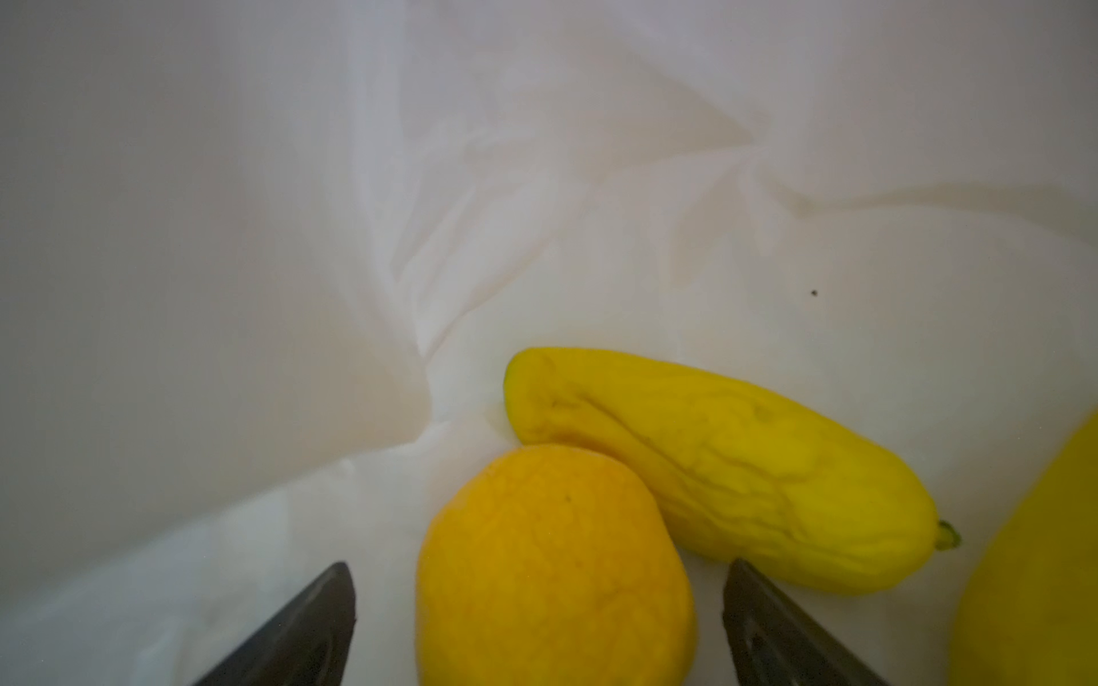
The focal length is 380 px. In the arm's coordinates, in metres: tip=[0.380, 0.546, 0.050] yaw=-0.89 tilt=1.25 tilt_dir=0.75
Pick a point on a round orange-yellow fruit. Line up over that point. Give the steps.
Round orange-yellow fruit: at (555, 565)
Going straight down, the gripper lands at: (533, 583)
Offset right in the picture: about 0.008 m
Offset up in the picture: about 0.000 m
Picture right, in the arm's axes = (cos(yaw), sin(yaw)) = (cos(-0.89), sin(-0.89)) = (0.629, -0.777)
Picture up, in the arm's axes = (-sin(yaw), cos(yaw)) = (0.777, 0.629)
Move = offset right * picture right + offset up * picture up = 0.008 * (0.629, -0.777) + 0.000 * (0.777, 0.629) = (0.005, -0.006) m
Goal = tip + move = (0.380, 0.546) + (0.005, -0.006) = (0.385, 0.540) m
Length of the move = sqrt(0.005^2 + (-0.006)^2) = 0.008 m
Lined up before the move (within 0.02 m)? 0.008 < 0.02, so yes
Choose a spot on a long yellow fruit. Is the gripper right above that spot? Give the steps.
Long yellow fruit: at (725, 475)
Going straight down, the gripper lands at: (533, 583)
Offset right in the picture: about 0.053 m
Offset up in the picture: about 0.023 m
Picture right, in the arm's axes = (cos(yaw), sin(yaw)) = (cos(-0.89), sin(-0.89)) = (0.629, -0.777)
Picture up, in the arm's axes = (-sin(yaw), cos(yaw)) = (0.777, 0.629)
Move = offset right * picture right + offset up * picture up = 0.053 * (0.629, -0.777) + 0.023 * (0.777, 0.629) = (0.051, -0.027) m
Goal = tip + move = (0.380, 0.546) + (0.051, -0.027) = (0.431, 0.519) m
Length of the move = sqrt(0.051^2 + (-0.027)^2) = 0.058 m
Lined up (within 0.02 m)? 0.058 >= 0.02, so no
